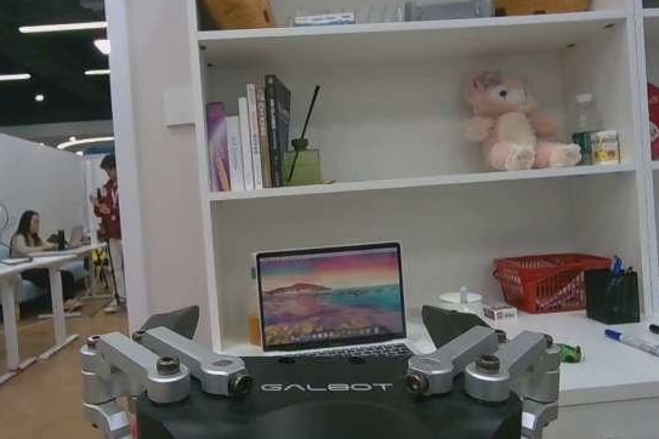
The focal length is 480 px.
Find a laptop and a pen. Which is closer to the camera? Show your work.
Laptop: at (333, 298), depth ≈ 97.5 cm
Pen: at (637, 342), depth ≈ 86.8 cm
Depths: 86.8 < 97.5
Answer: pen
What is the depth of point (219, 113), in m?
1.081
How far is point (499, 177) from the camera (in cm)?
104.8
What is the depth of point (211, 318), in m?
1.029
